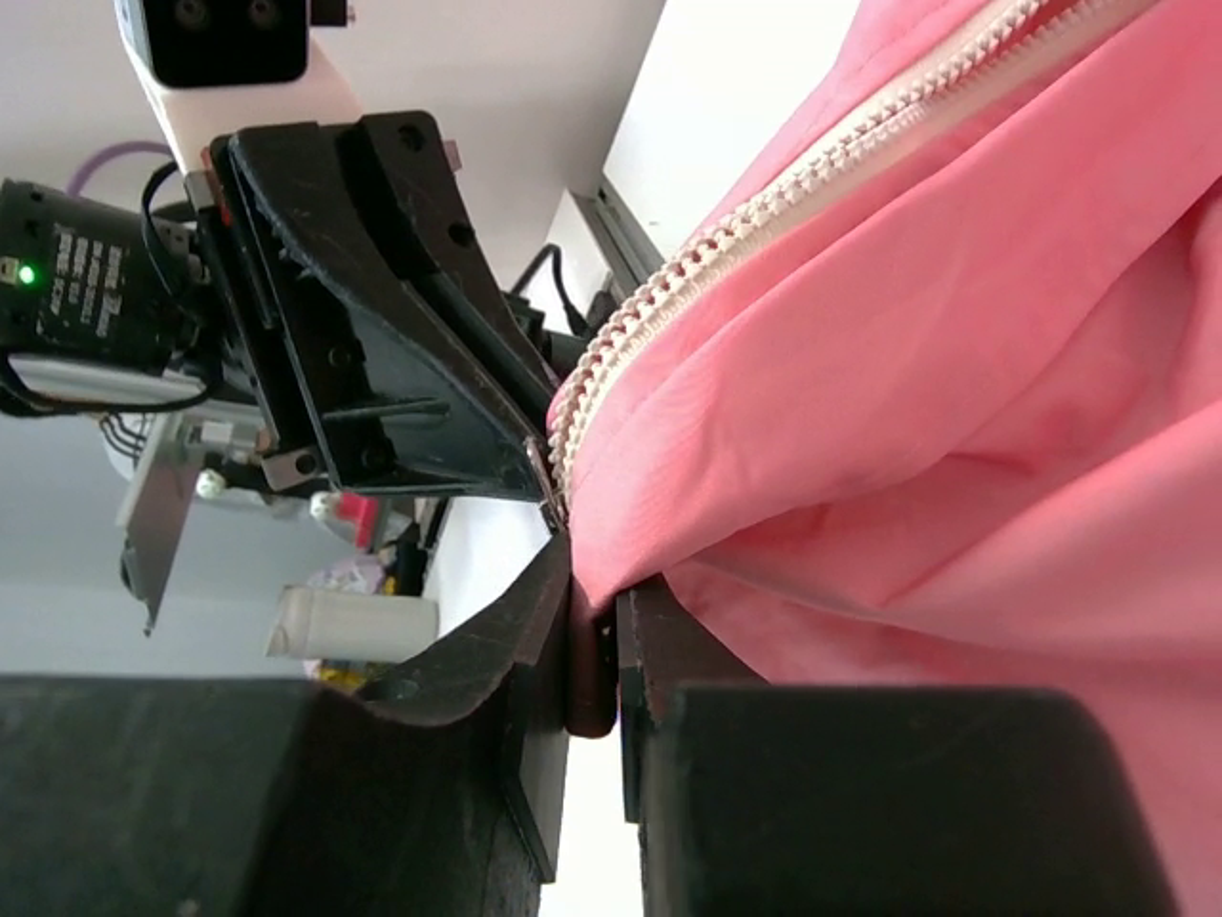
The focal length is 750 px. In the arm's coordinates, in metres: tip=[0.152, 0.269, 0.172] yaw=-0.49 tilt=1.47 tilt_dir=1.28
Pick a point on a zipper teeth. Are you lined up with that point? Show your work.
Zipper teeth: at (642, 316)
Going straight down, the gripper lands at: (717, 569)
Error right in the image: about 0.029 m (measured in the arm's xy plane; from this camera angle, the point appears left of the landing spot)
Error up in the image: about 0.036 m
Image right, in the arm's axes = (cos(yaw), sin(yaw)) = (cos(-0.49), sin(-0.49)) = (0.882, -0.471)
Image up, in the arm's axes = (-sin(yaw), cos(yaw)) = (0.471, 0.882)
Move = error right * image right + error up * image up = 0.029 * (0.882, -0.471) + 0.036 * (0.471, 0.882) = (0.043, 0.018) m
Target = tip + move = (0.152, 0.269) + (0.043, 0.018) = (0.195, 0.287) m
Length of the move = sqrt(0.043^2 + 0.018^2) = 0.047 m
Lined up (within 0.02 m)? 0.047 >= 0.02, so no
